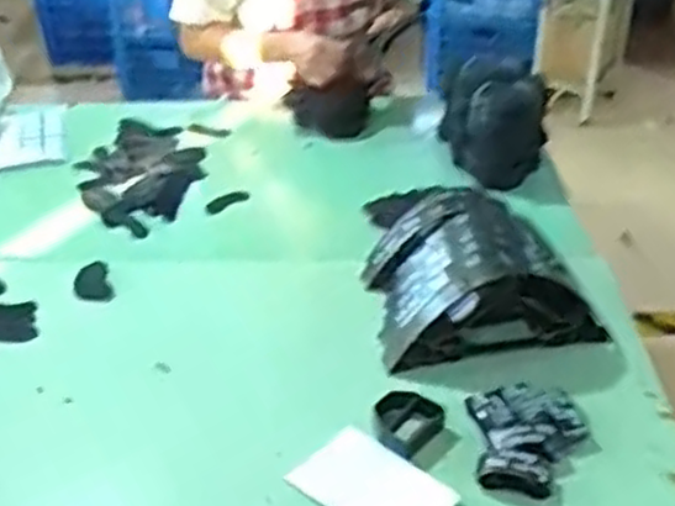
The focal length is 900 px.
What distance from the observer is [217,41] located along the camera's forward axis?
1.648 meters

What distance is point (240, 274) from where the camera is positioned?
1.260 m

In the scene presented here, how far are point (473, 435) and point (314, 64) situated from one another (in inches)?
29.25

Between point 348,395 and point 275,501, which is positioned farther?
point 348,395

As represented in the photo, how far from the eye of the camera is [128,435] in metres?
1.065

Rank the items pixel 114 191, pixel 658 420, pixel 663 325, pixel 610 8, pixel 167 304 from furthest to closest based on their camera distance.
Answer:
pixel 610 8 > pixel 663 325 > pixel 114 191 > pixel 167 304 > pixel 658 420

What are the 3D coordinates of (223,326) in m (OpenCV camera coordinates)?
(-0.149, 0.096, 1.174)

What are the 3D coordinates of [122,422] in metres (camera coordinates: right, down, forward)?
(-0.256, 0.202, 1.065)

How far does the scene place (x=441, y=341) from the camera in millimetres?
1083

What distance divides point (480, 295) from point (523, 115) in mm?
420

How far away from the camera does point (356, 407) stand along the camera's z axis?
1064mm

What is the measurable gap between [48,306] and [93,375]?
0.141 metres

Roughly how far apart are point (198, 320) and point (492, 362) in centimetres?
38.2

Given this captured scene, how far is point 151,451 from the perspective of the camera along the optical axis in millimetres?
1065

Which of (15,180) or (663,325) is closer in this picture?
(15,180)

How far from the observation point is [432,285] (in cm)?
108.8

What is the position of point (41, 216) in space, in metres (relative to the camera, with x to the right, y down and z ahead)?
(-0.448, -0.055, 1.351)

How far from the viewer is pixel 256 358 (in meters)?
1.135

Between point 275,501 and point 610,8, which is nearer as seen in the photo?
point 275,501

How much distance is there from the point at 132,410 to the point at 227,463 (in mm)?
130

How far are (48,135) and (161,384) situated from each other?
0.643 metres

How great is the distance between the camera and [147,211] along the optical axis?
1356mm

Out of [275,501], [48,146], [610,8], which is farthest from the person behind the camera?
[610,8]
